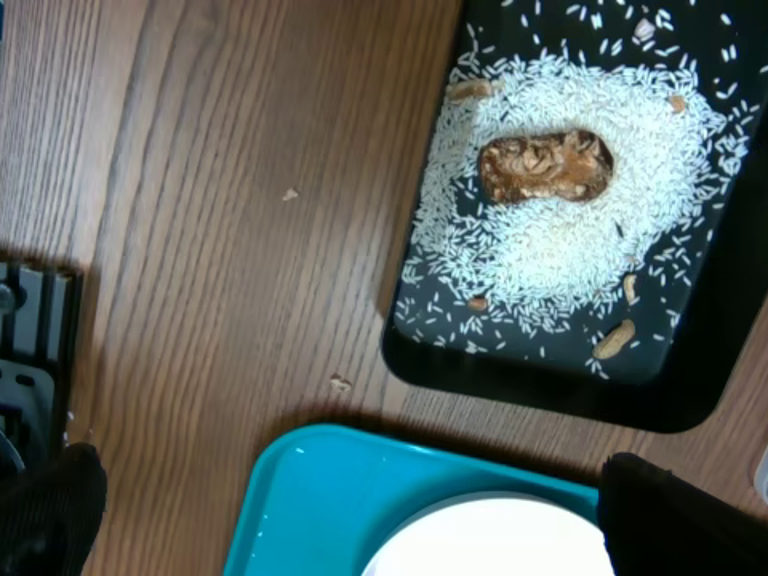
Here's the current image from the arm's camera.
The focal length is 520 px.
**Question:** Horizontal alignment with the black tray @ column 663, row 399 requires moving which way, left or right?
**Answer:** Right

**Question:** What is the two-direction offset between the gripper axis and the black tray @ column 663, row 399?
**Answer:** 184 millimeters to the right / 121 millimeters down

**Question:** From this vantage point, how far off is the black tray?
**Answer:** 306 millimeters

